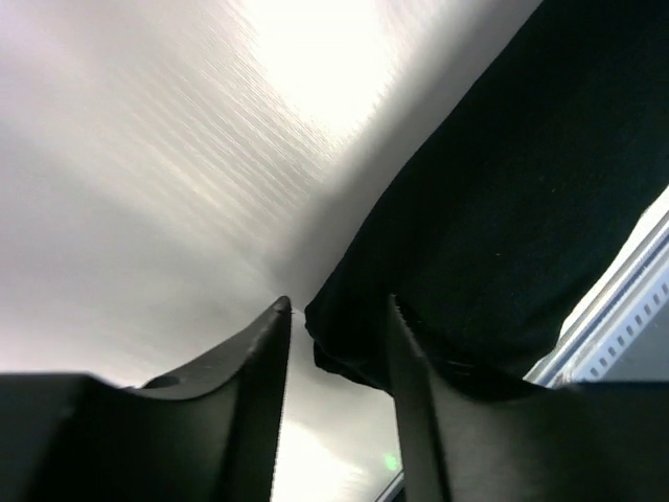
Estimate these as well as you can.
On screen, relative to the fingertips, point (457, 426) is lower.
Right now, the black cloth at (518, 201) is 7.9 cm from the gripper tips.
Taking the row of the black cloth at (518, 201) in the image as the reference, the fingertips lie below it.
